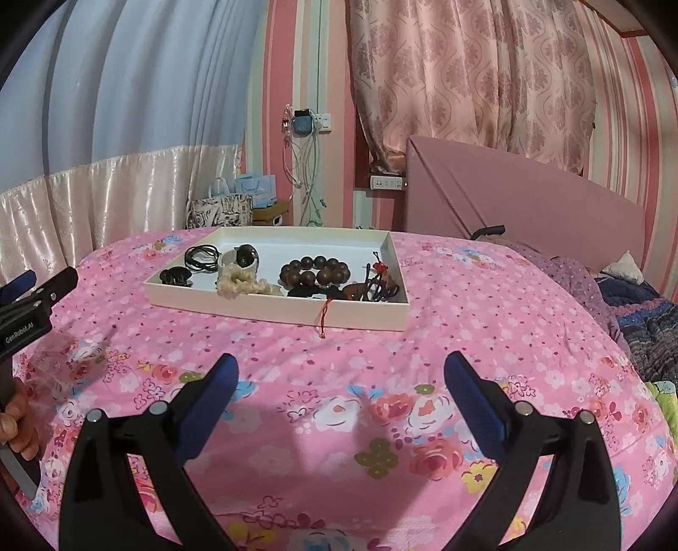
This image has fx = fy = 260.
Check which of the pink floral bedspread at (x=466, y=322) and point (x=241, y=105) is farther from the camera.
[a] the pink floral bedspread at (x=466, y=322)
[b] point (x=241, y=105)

b

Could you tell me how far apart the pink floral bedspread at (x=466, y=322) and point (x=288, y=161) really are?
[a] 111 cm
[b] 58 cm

a

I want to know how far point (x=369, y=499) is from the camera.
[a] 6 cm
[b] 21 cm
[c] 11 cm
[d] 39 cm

c

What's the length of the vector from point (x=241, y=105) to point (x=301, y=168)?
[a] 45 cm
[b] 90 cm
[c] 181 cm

a

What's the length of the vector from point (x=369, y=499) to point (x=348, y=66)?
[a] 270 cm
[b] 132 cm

b

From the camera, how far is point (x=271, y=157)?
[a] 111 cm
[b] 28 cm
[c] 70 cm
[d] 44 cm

a

